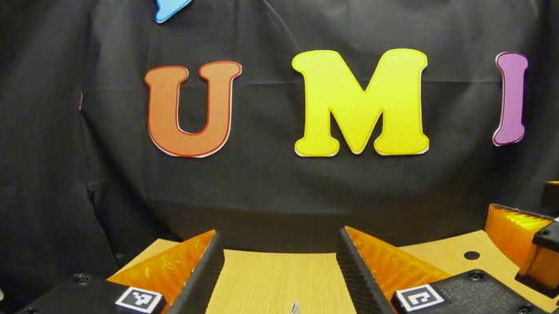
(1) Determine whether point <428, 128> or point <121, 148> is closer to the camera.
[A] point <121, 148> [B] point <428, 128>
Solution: [B]
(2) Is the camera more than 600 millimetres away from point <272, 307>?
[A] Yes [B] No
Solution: [B]
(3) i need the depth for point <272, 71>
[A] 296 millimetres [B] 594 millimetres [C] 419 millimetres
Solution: [B]
